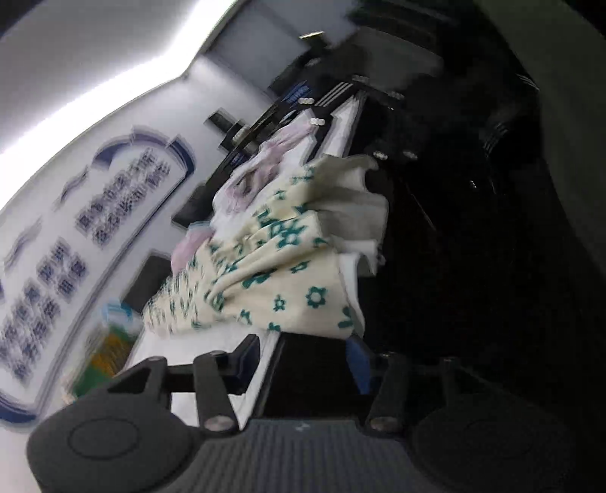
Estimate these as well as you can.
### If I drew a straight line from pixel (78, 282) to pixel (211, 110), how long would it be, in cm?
348.8cm

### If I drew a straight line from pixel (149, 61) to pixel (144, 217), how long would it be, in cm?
248.0cm

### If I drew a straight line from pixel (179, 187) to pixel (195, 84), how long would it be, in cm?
230.0cm

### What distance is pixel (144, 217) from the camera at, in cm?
285.7cm

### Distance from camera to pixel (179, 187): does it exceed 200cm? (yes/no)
yes

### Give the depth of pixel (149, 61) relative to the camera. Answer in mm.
2763mm

